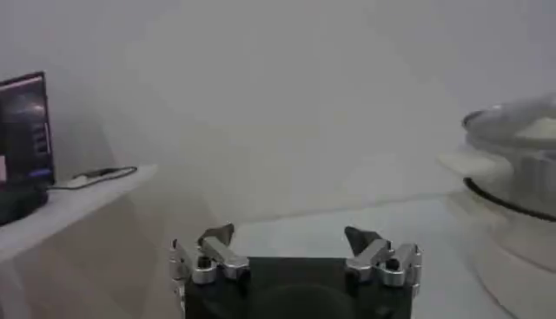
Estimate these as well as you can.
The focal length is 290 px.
A straight line from the steamer at x=521, y=173 to the screen at x=22, y=139 would be 32 inches long.
Relative to the camera, the spot at pixel x=461, y=99 sits at a depth of 23 inches.
Seen from the camera, the steamer at x=521, y=173 lies at a depth of 10 inches.
